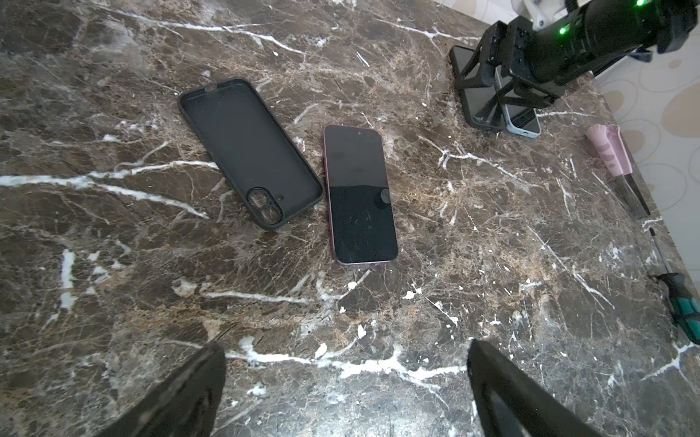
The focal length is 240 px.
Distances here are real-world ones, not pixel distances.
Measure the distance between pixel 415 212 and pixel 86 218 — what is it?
0.29 m

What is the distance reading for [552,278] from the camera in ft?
1.08

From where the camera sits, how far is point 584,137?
48.3 cm

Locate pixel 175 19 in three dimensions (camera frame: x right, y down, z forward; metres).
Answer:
(-0.182, -0.198, 0.261)

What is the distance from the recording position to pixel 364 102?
31.4cm

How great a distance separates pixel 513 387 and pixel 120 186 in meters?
0.27

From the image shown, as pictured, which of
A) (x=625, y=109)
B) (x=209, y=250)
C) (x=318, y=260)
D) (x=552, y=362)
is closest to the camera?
(x=209, y=250)

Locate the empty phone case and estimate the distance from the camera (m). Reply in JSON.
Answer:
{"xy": [250, 151], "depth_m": 0.240}

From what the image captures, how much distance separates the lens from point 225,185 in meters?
0.23

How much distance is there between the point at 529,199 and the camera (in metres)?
0.36

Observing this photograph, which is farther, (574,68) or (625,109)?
(625,109)

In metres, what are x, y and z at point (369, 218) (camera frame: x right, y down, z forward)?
(0.024, 0.000, 0.255)

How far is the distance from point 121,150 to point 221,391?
0.702 feet

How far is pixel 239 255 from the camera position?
21.1 centimetres

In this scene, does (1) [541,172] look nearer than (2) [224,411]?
No

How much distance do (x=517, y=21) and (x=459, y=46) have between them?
0.13 metres

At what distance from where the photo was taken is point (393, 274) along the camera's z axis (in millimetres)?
253

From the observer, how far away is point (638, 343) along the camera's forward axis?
13.62 inches
